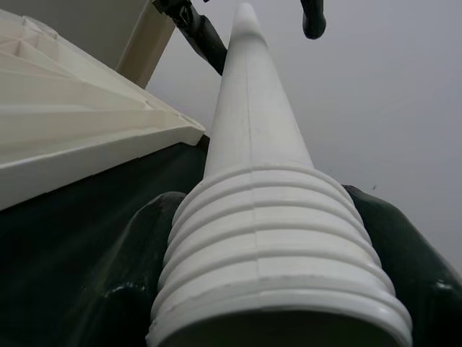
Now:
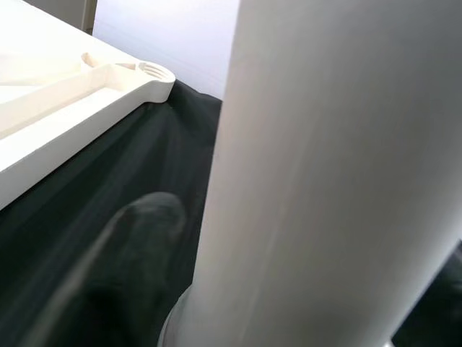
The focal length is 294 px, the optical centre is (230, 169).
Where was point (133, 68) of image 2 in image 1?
[177, 116]
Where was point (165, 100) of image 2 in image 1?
[195, 144]
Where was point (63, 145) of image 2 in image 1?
[143, 145]
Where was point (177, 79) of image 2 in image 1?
[204, 132]
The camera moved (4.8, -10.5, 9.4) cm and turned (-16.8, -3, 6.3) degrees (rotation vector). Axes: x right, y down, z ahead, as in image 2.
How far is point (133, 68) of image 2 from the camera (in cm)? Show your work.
In image 1: (177, 116)
Lens distortion: small
Without the rotation = (177, 116) rotated by (16.8, 3, -6.3) degrees = (177, 26)
Shift in x = 177 - 133 = 44 px
Pixels from centre = 177 - 230 = -53 px
Depth = (focal length * move right - pixels from centre * move ahead) / shift = (294 * 4.8 - (-53) * 9.4) / 44 = (1411.2 - (-498.2)) / 44 = 1909.4 / 44 = 43.4 cm
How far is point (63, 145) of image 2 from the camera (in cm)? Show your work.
In image 1: (143, 145)
Lens distortion: small
Without the rotation = (143, 145) rotated by (16.8, 3, -6.3) degrees = (147, 64)
Shift in x = 147 - 63 = 84 px
Pixels from centre = 147 - 230 = -83 px
Depth = (focal length * move right - pixels from centre * move ahead) / shift = (294 * 4.8 - (-83) * 9.4) / 84 = (1411.2 - (-780.2)) / 84 = 2191.4 / 84 = 26.1 cm
